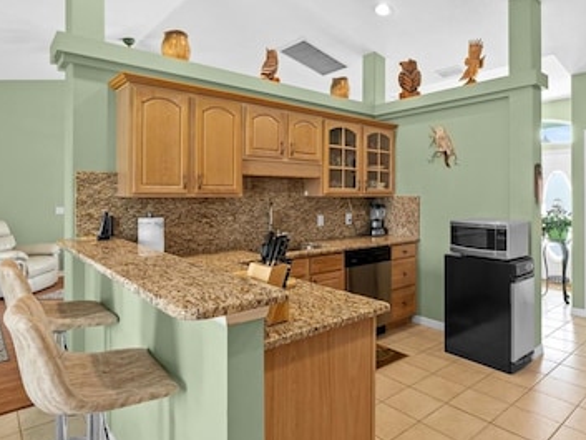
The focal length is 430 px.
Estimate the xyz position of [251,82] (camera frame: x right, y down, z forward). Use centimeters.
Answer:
(-35, -124, 379)

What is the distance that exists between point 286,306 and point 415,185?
330cm

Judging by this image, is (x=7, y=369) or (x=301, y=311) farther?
(x=7, y=369)

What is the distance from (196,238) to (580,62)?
4.34 meters

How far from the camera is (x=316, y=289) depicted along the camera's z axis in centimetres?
212

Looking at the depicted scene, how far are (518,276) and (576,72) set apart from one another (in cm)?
281

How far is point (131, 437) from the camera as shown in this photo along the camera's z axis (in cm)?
224

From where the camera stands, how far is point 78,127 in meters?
3.09

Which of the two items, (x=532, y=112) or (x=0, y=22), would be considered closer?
(x=532, y=112)

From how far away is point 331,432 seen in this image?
167 centimetres

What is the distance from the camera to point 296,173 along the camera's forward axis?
154 inches

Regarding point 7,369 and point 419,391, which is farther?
point 7,369

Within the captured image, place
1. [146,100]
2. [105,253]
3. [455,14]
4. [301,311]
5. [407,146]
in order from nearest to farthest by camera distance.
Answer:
1. [301,311]
2. [105,253]
3. [146,100]
4. [455,14]
5. [407,146]

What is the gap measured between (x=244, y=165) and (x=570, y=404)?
9.59 ft

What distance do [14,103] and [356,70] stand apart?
5.24m

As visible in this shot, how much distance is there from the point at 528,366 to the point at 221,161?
9.76ft

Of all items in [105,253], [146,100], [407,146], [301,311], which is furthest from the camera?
[407,146]

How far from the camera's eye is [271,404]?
150cm

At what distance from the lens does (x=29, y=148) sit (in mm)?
7012

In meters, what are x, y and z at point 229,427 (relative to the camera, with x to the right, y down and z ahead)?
(-0.17, 0.60, 1.31)

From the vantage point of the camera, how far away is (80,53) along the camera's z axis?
2942mm

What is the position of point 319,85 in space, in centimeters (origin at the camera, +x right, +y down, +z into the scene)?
(41, -193, 595)

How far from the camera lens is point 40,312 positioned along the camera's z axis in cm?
156
